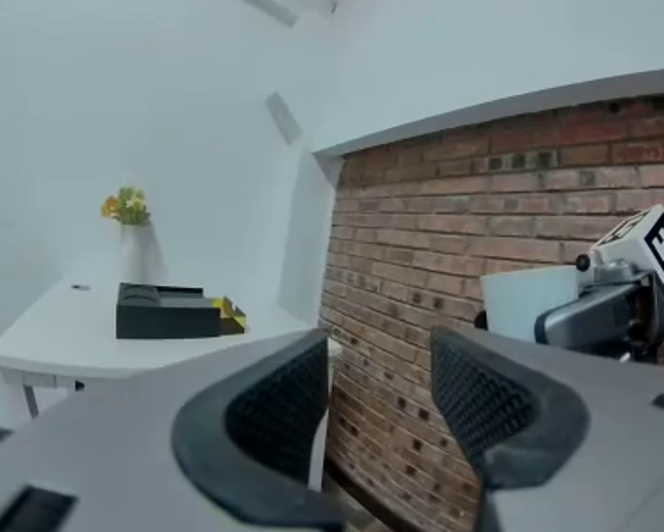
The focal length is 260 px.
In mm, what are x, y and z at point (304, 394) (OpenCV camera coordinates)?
(-12, 52, 107)

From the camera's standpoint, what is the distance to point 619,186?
345 mm

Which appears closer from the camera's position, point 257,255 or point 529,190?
point 529,190

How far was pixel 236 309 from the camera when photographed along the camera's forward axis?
0.800 m

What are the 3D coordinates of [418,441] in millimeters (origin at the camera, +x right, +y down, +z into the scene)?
(250, 571, 773)

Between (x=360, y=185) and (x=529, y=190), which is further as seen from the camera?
(x=360, y=185)

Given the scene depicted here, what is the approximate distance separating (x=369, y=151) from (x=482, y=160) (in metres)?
0.497

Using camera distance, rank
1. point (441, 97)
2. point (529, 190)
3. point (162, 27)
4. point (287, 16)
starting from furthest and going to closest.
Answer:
1. point (287, 16)
2. point (162, 27)
3. point (441, 97)
4. point (529, 190)

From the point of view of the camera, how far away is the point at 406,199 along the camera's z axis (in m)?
0.837

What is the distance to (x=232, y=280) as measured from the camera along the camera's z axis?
3.716 feet

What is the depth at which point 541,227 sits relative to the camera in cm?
49.7

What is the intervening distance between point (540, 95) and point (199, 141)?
114.7 cm

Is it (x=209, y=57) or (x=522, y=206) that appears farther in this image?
(x=209, y=57)

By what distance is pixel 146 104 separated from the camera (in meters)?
0.806

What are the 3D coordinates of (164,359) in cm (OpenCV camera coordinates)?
(-36.7, 21.3, 55.7)

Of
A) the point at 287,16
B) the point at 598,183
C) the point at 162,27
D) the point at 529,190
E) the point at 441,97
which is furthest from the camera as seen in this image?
the point at 287,16

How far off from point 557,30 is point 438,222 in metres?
0.602

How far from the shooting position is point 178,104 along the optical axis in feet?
2.852

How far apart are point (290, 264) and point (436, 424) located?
77.8cm

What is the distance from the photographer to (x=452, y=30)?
51.9 cm

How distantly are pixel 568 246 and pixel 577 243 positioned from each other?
0.85 inches

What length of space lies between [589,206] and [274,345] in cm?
66.5

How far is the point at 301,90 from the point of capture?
0.992 m
